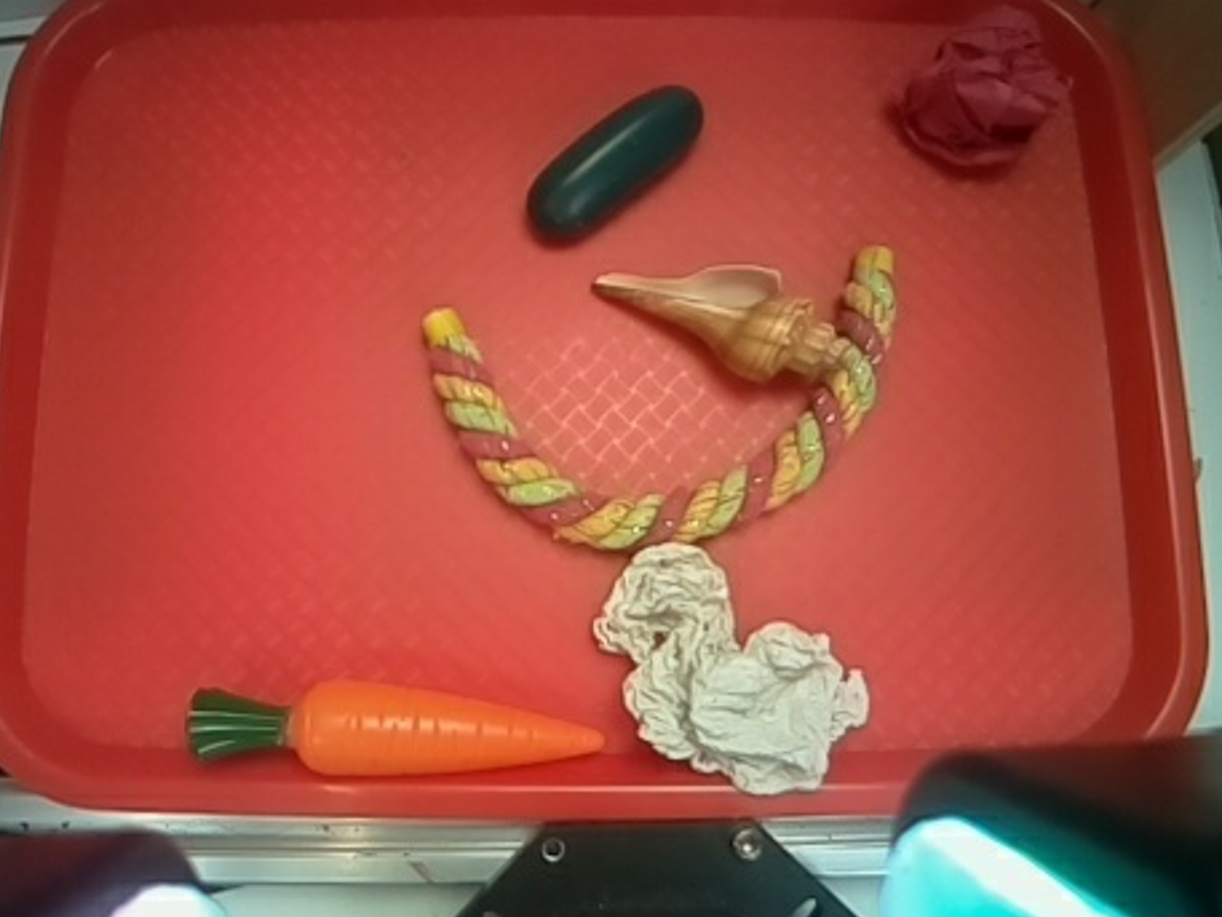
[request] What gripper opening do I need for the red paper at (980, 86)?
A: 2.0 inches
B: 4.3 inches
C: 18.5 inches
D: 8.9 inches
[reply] A
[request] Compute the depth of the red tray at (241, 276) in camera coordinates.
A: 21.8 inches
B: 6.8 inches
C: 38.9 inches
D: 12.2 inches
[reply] D
